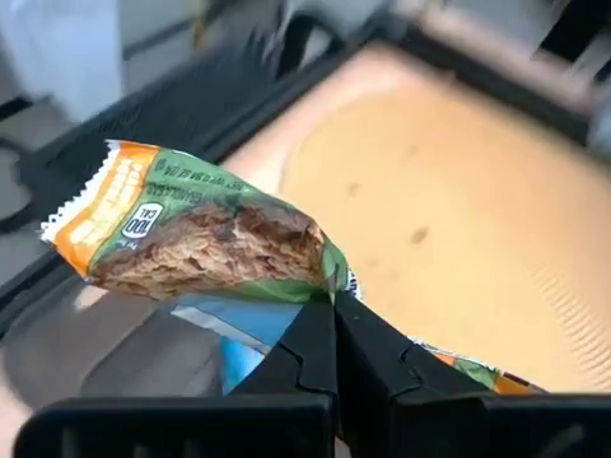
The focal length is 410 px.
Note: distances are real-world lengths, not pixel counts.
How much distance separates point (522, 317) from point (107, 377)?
0.959 ft

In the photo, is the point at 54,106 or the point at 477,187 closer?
the point at 477,187

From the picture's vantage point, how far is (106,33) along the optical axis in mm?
1206

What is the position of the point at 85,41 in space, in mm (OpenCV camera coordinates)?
(-645, -551, 1178)

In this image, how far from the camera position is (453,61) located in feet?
1.637

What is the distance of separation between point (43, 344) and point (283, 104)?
275 millimetres

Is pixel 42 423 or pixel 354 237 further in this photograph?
pixel 354 237

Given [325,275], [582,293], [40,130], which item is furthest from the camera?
[40,130]

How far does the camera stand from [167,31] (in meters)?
1.808

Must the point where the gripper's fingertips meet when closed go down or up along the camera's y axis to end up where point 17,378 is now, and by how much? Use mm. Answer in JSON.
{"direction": "down", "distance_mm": 61}

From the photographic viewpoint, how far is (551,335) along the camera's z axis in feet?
1.035

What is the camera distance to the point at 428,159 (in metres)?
0.399

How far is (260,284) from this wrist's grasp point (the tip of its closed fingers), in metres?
0.026

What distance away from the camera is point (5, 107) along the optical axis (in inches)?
53.17

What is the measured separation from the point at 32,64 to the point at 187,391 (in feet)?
4.716

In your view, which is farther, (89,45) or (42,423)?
(89,45)

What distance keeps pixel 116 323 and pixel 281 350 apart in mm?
203

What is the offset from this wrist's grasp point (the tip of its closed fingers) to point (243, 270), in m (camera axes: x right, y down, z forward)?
(-0.019, -0.011, -0.020)

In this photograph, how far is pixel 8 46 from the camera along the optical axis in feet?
4.109

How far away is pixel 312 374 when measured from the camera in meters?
0.064

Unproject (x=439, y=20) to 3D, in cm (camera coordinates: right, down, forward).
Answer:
(17.8, -27.7, 55.5)

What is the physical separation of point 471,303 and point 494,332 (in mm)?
26

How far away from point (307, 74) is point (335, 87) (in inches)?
1.36

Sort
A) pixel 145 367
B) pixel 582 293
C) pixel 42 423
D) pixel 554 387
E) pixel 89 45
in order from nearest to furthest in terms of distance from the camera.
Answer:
pixel 42 423, pixel 145 367, pixel 554 387, pixel 582 293, pixel 89 45

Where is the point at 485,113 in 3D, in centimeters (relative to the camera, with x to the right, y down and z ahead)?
(20.0, -12.8, 46.7)

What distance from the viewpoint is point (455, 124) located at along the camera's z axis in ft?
1.453

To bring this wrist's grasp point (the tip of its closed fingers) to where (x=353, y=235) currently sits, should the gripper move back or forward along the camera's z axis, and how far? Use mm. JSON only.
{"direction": "forward", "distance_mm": 216}
